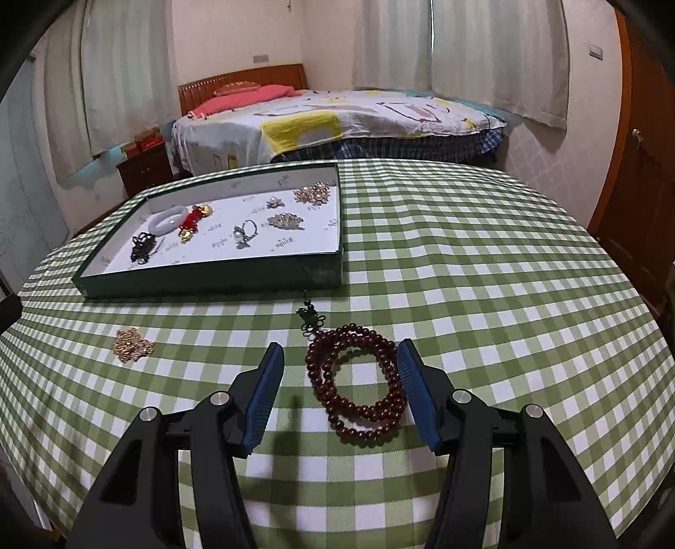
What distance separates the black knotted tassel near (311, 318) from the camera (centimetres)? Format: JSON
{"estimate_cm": 17.9}
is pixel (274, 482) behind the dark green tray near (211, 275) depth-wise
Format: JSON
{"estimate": false}
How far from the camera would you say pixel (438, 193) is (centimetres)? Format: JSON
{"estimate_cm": 32.7}
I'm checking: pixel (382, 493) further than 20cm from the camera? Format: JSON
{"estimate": false}
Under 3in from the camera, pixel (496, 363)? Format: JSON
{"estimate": false}
